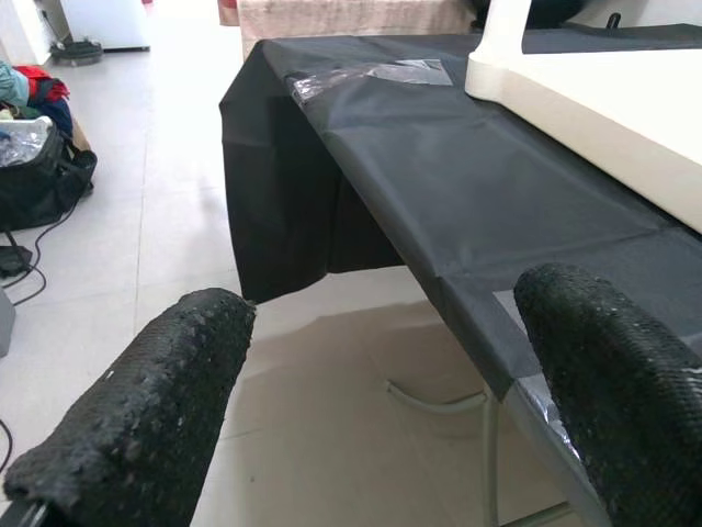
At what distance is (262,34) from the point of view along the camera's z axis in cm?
108.5

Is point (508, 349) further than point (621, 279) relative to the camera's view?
No

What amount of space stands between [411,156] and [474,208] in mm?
78

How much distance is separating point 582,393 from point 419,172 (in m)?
0.247

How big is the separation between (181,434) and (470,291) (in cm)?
16.8

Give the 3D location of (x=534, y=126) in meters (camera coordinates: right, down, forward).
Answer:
(0.149, -0.119, 0.388)

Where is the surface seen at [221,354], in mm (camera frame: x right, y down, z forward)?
(-26, 17, 85)

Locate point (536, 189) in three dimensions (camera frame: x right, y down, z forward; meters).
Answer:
(0.116, -0.050, 0.298)

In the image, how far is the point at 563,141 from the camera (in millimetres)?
355

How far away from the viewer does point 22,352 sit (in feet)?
3.644

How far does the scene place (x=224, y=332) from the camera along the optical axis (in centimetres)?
8.9

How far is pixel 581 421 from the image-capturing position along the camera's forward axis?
0.258 ft

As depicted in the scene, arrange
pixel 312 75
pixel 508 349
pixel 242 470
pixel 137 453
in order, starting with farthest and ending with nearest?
pixel 242 470
pixel 312 75
pixel 508 349
pixel 137 453

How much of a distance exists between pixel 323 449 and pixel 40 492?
0.916m

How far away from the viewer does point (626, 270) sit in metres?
0.235

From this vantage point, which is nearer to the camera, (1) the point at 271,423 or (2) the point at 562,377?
(2) the point at 562,377

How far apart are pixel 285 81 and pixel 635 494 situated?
0.509 metres

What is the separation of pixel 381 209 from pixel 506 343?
0.414 feet

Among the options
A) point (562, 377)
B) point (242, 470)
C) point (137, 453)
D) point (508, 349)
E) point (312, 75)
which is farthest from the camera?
point (242, 470)

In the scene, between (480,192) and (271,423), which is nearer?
(480,192)

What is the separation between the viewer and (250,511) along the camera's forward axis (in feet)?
2.676

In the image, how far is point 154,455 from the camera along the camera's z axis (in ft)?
0.201

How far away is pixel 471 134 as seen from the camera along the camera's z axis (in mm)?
366
